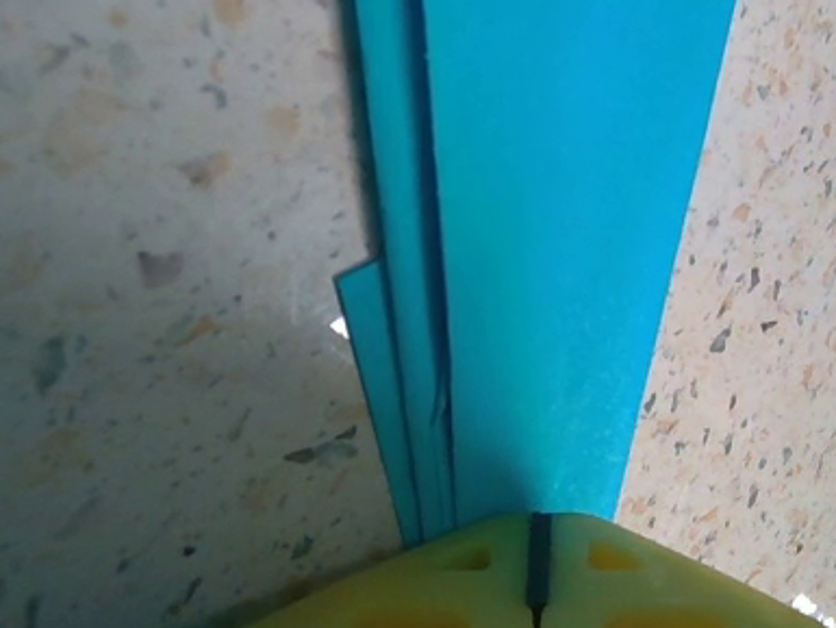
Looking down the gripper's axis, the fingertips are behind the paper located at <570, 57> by 0.9 centimeters.
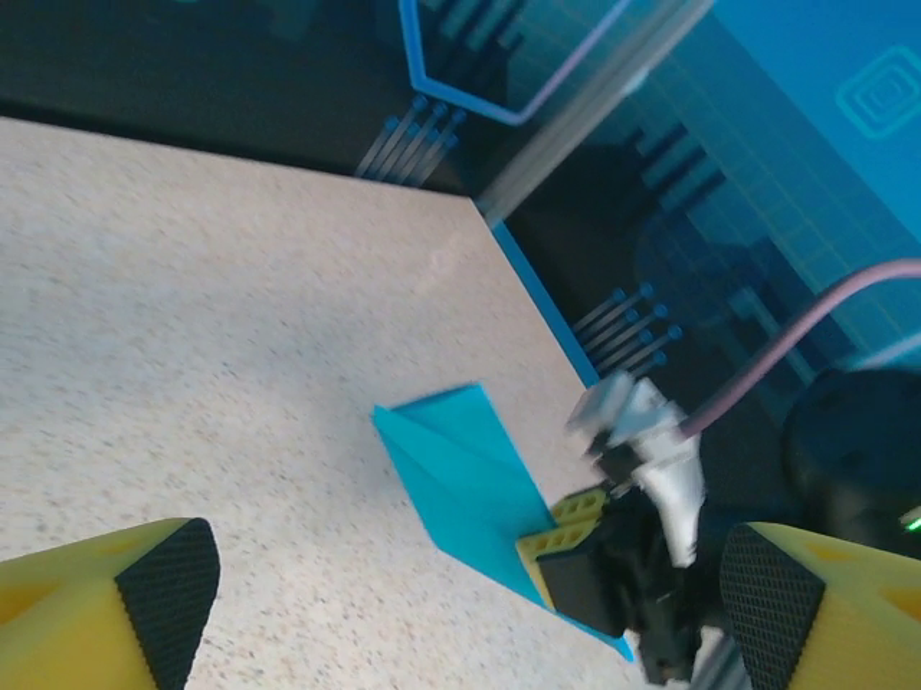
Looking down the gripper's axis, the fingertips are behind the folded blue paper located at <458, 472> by 20.3 centimeters.
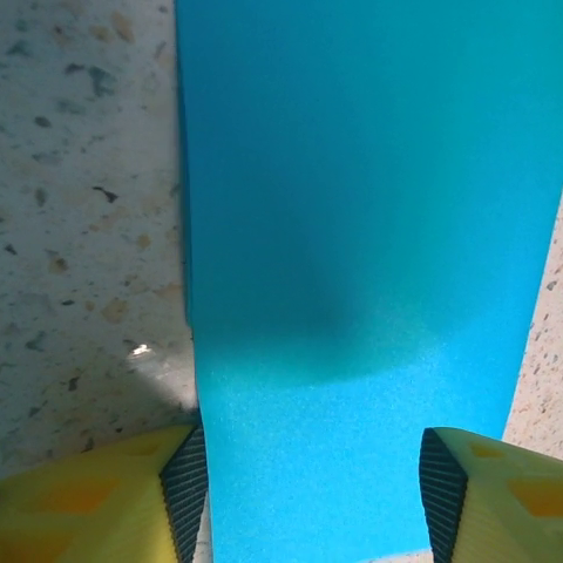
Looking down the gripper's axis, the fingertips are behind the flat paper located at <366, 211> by 2.1 centimeters.
